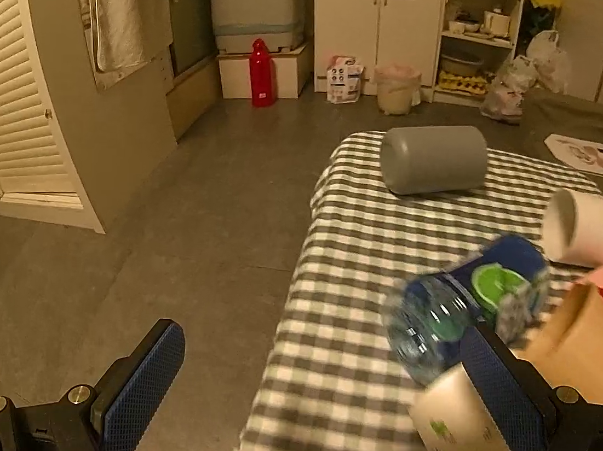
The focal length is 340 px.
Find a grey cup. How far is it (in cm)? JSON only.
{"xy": [436, 166], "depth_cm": 30.7}
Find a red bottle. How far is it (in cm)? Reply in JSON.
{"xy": [261, 71], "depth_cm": 162.6}
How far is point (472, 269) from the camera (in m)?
0.19
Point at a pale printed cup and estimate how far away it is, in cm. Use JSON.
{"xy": [471, 439], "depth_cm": 12.2}
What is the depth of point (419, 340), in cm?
17.7
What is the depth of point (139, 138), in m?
1.15
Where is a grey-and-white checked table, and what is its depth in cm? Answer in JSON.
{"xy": [334, 400], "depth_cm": 18.9}
